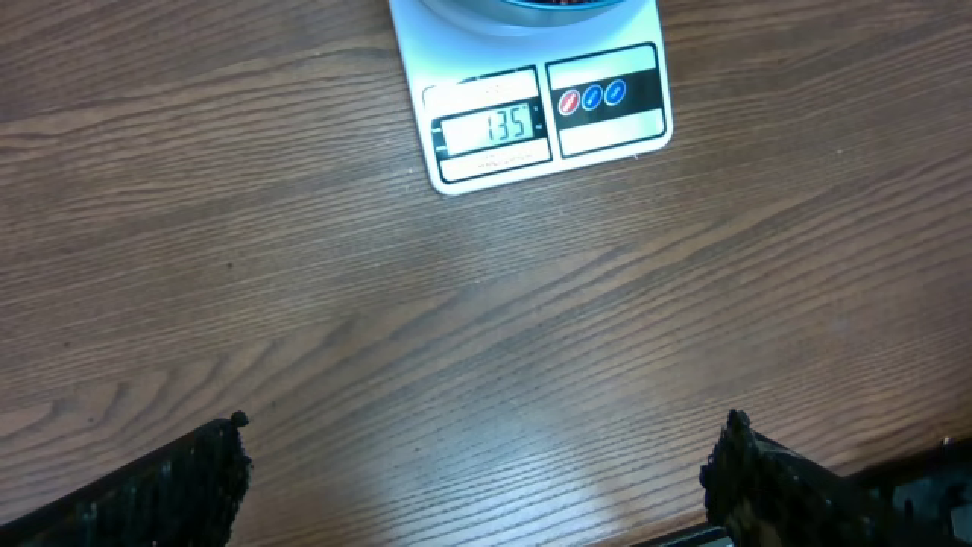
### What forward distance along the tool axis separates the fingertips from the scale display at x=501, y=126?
Approx. 23.0 centimeters.

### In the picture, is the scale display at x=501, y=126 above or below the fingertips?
Above.

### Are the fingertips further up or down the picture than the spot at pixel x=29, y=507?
Up.

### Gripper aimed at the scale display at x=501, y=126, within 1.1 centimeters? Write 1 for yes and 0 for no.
0

